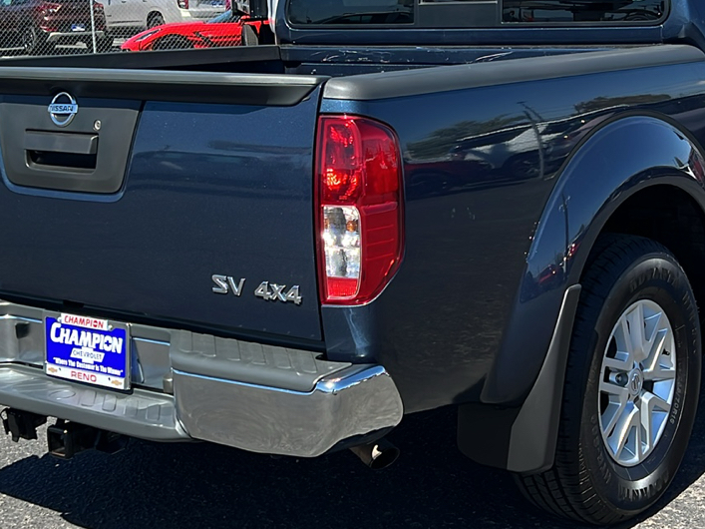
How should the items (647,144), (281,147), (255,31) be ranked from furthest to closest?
(255,31), (647,144), (281,147)

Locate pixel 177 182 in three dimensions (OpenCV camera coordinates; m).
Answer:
(-0.42, -0.20, 3.16)

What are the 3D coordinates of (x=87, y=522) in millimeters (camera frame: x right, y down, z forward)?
(-812, 788, 4039)

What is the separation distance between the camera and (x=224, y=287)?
3133 millimetres

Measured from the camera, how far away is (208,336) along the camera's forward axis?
3.22m

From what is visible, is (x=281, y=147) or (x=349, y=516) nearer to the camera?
(x=281, y=147)

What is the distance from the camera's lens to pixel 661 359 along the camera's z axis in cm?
394

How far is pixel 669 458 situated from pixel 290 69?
229 cm

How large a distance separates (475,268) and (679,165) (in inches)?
39.5

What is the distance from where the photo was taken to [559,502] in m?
3.69

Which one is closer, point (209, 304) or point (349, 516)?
point (209, 304)

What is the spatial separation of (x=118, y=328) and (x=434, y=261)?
2.83ft

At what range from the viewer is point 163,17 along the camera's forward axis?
97.0 ft

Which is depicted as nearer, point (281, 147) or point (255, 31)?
point (281, 147)

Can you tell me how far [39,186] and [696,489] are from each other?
7.32 feet

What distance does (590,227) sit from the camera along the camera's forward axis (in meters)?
3.50

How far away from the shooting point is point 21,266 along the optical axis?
3.57 metres

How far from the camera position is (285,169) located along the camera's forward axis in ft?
9.71

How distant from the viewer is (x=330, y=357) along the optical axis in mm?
3038

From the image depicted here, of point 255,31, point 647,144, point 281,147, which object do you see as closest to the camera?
point 281,147

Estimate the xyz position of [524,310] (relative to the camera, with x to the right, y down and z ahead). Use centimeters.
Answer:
(44, 12, 334)

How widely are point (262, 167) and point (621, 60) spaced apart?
4.21 feet

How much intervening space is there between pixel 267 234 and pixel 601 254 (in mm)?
1122
